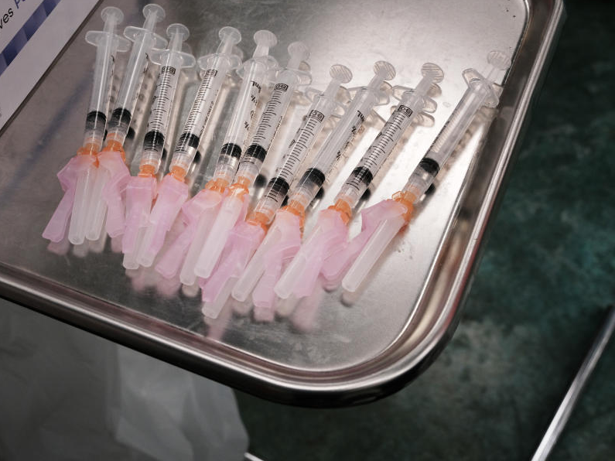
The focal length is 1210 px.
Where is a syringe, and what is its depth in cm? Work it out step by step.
Pixel: (223, 166)
Endpoints: (170, 278), (272, 34)
Size in pixels = √((272 − 170)² + (278 − 34)²) = 264 px
Real size ≈ 14.5 cm
Distance from the camera = focal length × real size ÷ size in pixels = 1210 × 14.5 ÷ 264 = 66.5 cm
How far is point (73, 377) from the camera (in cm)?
79.6
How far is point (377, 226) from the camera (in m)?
0.64
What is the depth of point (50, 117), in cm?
70.1
